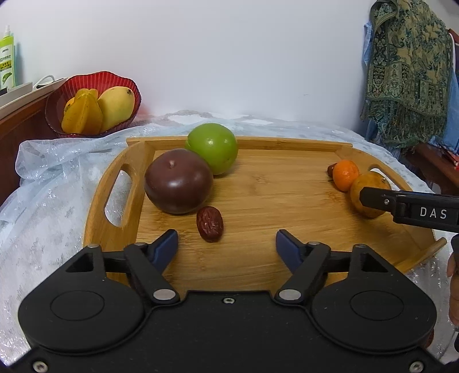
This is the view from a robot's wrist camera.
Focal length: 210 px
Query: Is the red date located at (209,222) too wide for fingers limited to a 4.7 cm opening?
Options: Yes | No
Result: No
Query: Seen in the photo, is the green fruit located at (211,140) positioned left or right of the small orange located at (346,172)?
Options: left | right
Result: left
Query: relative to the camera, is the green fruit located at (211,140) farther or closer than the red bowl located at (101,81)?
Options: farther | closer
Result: closer
